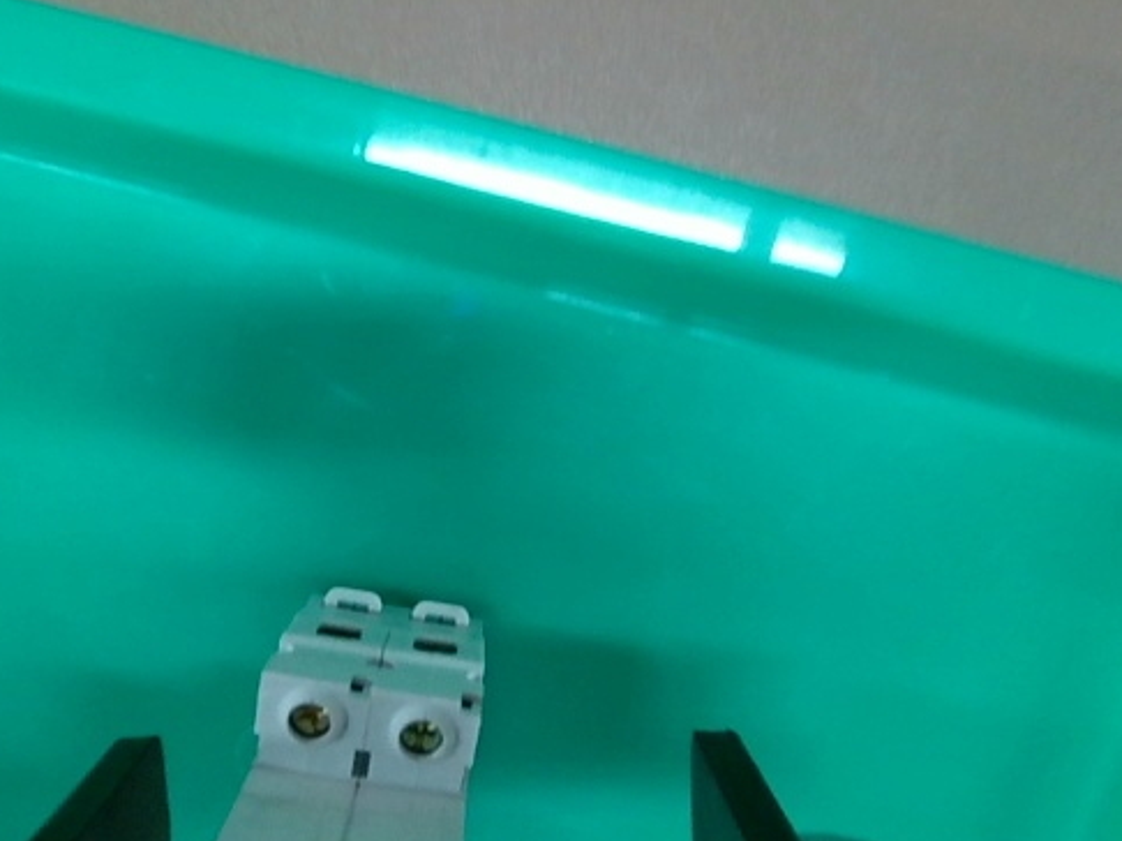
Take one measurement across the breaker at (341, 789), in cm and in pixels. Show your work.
Actual span ≈ 3.5 cm
Opposite edges: (245, 778), (465, 805)
Apparent span = √((465 - 245)² + (805 - 778)²) = 222 px
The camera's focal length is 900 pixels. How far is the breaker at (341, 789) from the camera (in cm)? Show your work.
Depth = focal length · actual span / apparent span = 900 · 3.5 / 222 = 14.2 cm
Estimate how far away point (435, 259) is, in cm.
16.9
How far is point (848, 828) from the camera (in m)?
0.188
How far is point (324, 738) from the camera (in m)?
0.142
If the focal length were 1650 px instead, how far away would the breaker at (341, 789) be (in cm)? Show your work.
Depth = focal length · actual span / apparent span = 1650 · 3.5 / 222 = 26.0 cm
